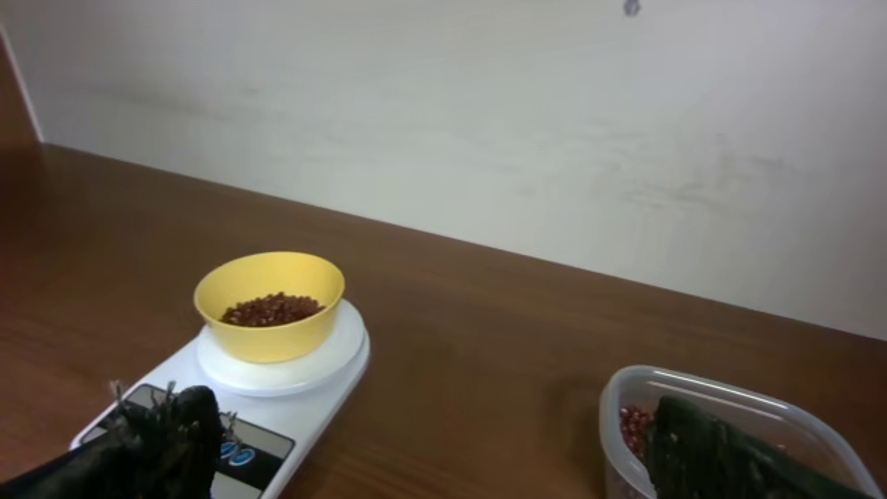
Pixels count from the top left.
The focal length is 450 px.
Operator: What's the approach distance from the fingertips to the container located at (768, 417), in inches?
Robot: 7.0 in
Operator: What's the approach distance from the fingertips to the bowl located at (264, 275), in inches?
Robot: 12.1 in
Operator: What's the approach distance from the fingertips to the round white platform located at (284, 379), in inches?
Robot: 8.2 in
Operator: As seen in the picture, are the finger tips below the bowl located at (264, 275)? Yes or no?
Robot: yes
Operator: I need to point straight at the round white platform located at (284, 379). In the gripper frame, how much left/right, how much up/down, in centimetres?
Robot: left 12.4 cm, down 17.0 cm
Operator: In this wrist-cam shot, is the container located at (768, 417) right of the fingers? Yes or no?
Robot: yes
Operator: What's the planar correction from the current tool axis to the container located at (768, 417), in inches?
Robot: right 9.5 in, down 7.1 in
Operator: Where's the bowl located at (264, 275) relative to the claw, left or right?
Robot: left
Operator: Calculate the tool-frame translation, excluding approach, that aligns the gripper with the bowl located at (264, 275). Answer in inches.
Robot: left 6.7 in, down 5.1 in
